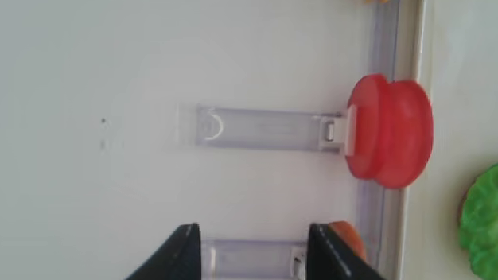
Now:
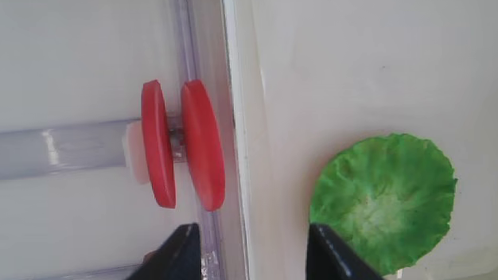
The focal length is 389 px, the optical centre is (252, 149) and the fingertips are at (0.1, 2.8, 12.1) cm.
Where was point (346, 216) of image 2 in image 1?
[492, 225]
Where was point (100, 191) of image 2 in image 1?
[288, 169]
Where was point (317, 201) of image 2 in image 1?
[469, 206]
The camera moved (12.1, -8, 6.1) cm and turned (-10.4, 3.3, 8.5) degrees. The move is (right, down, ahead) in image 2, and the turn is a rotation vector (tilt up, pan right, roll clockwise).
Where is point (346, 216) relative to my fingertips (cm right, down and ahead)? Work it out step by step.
Match in image 1: (492, 225)
Lens distortion: small
Without the rotation = (492, 225) rotated by (10.4, -3.3, -8.5) degrees = (463, 119)
Disparity in x = 463 − 346 = 117 px
Pixels from centre = 463 − 252 = 211 px
Depth = (focal length × move right − pixels from centre × move ahead) ÷ disparity = (389 × 12.1 − 211 × 6.1) ÷ 117 = (4706.9 − 1287.1) ÷ 117 = 3419.8 ÷ 117 = 29.2 cm
Right of the camera = (x − centre x) × depth ÷ focal length = (346 − 252) × 29.2 ÷ 389 = 7.1 cm
Down from the camera = (y − centre y) × depth ÷ focal length = (216 − 149) × 29.2 ÷ 389 = 5.0 cm
From the fingertips = (right, down, depth) − fingertips = (7.1, 5.0, 29.2) − (0.1, 2.8, 12.1) = (7.0, 2.2, 17.1) cm
If I closed now, would that point be between the fingertips? no
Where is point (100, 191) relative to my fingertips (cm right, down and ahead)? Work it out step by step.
Match in image 1: (288, 169)
Lens distortion: small
Without the rotation = (288, 169) rotated by (10.4, -3.3, -8.5) degrees = (263, 94)
Disparity in x = 263 − 100 = 163 px
Pixels from centre = 263 − 252 = 11 px
Depth = (focal length × move right − pixels from centre × move ahead) ÷ disparity = (389 × 12.1 − 11 × 6.1) ÷ 163 = (4706.9 − 67.1) ÷ 163 = 4639.8 ÷ 163 = 28.5 cm
Right of the camera ≈ -11.0 cm
Down from the camera ≈ 3.0 cm
From the fingertips = (right, down, depth) − fingertips = (-11.0, 3.0, 28.5) − (0.1, 2.8, 12.1) = (-11.1, 0.2, 16.4) cm
If I closed now, would that point be between the fingertips? no
